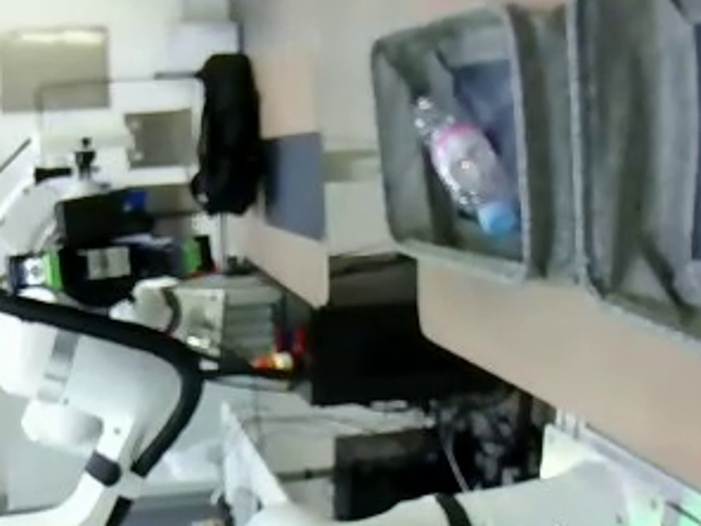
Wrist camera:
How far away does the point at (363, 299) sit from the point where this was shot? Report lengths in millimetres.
About 1980 mm from the camera.
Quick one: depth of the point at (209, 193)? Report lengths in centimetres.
About 226.6 cm.
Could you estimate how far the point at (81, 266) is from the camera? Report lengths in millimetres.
About 641 mm.
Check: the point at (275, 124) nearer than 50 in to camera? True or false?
false
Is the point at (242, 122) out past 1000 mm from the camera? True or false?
true
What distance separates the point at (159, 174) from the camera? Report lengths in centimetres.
I'd say 538.5 cm.
